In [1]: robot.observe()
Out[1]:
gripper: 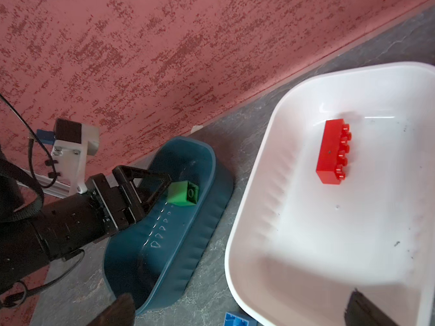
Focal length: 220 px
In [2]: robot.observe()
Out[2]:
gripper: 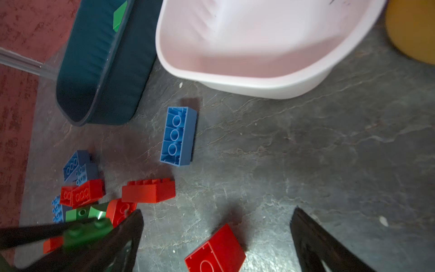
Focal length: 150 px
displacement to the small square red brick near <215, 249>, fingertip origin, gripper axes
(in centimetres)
Move 0.2 cm to the right, 4.8 cm down and 0.9 cm forward.

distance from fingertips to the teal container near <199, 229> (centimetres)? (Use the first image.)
approx 20.9 cm

